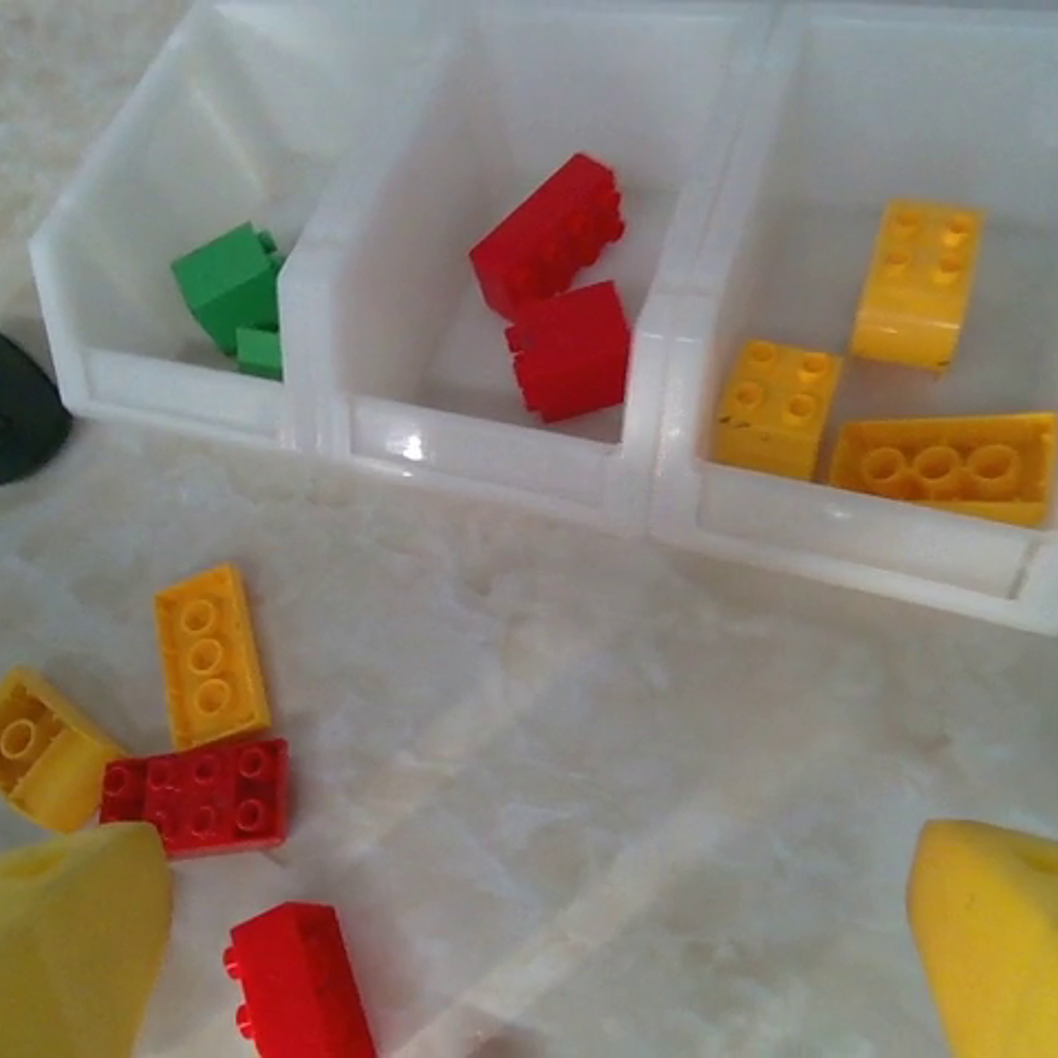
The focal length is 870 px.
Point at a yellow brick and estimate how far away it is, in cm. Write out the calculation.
Position in the image: (915, 296)
Edges: (870, 272), (969, 293)
Size in the image = sqrt((969 - 870)^2 + (293 - 272)^2) = 101 px
Physical size: about 3.1 cm
Depth = focal length * physical size / size in the image = 870 * 3.1 / 101 = 26.7 cm
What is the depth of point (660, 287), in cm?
25.0
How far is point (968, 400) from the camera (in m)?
0.300
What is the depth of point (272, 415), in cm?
30.9
